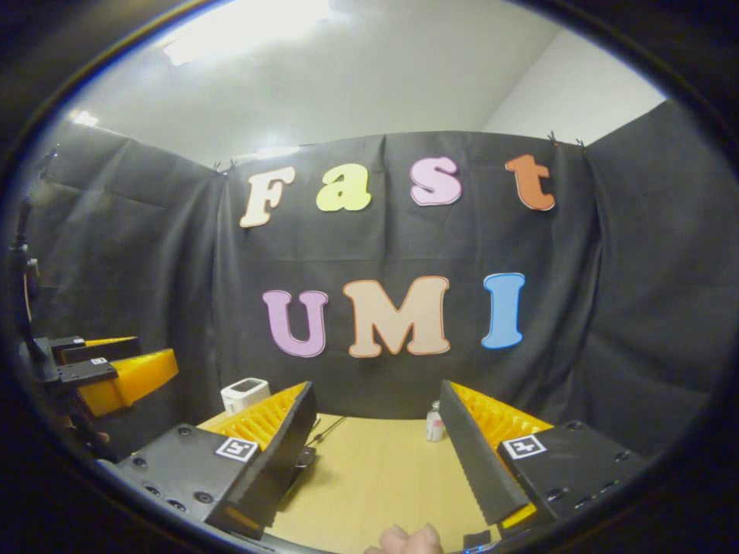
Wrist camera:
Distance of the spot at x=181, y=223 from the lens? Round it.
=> 34in
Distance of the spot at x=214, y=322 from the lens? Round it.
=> 38in
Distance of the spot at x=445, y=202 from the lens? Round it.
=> 35in
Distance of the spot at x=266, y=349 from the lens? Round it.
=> 36in
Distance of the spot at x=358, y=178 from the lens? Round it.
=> 37in
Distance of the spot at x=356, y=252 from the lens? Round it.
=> 35in
